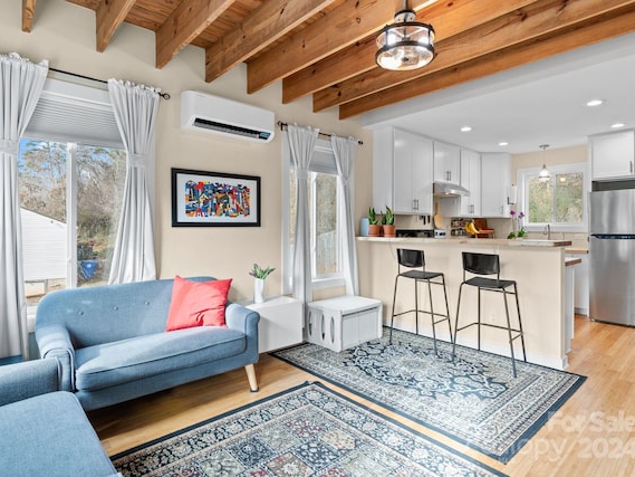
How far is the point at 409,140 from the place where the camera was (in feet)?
15.9

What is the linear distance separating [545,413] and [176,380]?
2.40 metres

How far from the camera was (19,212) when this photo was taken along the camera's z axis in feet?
7.86

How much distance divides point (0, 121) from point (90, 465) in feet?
7.21

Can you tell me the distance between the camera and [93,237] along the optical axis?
282 centimetres

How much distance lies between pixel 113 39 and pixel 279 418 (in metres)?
3.00

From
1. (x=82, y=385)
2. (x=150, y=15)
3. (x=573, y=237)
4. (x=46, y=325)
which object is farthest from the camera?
(x=573, y=237)

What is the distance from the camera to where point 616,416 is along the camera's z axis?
248cm

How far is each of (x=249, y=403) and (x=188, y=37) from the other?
2.58 metres

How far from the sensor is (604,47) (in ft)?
9.33

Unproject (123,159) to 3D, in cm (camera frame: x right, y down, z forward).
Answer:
(-155, -63, 297)

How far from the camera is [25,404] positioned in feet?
5.19

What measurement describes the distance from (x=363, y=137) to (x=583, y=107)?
89.3 inches

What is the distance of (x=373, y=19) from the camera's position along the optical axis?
2440 mm

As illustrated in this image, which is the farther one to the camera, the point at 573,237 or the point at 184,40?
the point at 573,237

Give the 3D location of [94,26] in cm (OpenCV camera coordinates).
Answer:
(-164, -156, 273)

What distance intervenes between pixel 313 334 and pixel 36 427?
8.96ft

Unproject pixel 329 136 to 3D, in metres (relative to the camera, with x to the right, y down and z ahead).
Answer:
(0.14, -1.16, 4.33)

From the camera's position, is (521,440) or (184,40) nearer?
(521,440)

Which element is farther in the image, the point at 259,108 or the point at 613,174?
the point at 613,174

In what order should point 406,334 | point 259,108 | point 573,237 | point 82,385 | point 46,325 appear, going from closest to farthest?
point 82,385
point 46,325
point 259,108
point 406,334
point 573,237

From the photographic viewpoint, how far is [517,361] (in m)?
3.47

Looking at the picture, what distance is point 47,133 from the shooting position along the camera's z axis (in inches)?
101
